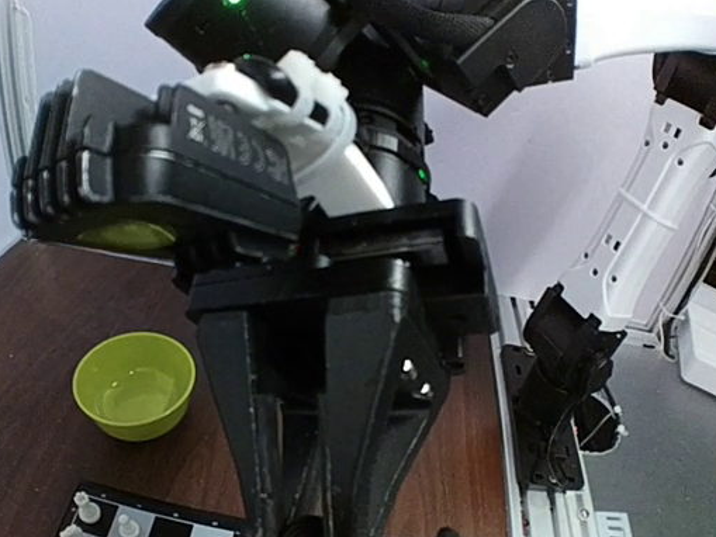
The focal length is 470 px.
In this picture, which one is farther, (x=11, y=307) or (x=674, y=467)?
(x=11, y=307)

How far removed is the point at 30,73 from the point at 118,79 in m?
0.170

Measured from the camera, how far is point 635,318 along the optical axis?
0.625 m

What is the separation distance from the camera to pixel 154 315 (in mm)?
521

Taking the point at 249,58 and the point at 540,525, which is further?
the point at 540,525

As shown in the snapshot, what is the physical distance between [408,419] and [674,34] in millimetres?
255

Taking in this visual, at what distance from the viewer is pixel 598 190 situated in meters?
0.568

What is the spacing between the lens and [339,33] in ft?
0.511

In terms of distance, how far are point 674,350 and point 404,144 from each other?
24.98 inches

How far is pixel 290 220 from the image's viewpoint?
94 mm

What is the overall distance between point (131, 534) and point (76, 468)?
9.7 cm

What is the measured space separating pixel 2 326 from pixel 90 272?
0.482 feet

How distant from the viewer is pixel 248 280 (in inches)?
5.25

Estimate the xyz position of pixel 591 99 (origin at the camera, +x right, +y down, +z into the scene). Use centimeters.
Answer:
(28.4, -21.0, 51.0)

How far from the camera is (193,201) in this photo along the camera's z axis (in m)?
0.068

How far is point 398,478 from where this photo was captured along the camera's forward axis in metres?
0.137

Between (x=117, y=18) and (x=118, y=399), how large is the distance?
0.472m

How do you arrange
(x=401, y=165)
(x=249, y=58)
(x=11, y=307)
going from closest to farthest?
(x=249, y=58), (x=401, y=165), (x=11, y=307)

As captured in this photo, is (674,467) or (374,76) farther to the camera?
(674,467)

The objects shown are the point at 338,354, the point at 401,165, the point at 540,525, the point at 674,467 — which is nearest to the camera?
the point at 338,354

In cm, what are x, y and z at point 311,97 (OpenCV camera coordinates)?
(-0.9, -3.5, 9.3)

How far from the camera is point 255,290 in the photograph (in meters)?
0.131

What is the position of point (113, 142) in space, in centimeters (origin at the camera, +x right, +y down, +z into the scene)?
(-3.4, -1.8, 5.9)
